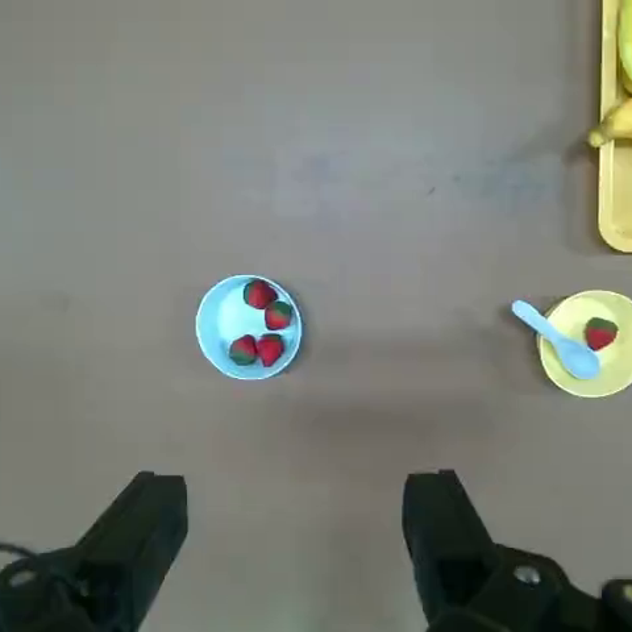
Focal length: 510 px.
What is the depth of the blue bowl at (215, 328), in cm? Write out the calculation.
Physical size ≈ 11.9 cm
Edge pixels: (249, 275), (249, 379)
Apparent size = 379 − 275 = 104 px
Depth = focal length × physical size / apparent size = 510 × 11.9 / 104 = 58.4 cm
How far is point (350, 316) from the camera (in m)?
0.608
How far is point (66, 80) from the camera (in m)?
0.584
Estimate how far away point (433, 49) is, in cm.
55.6
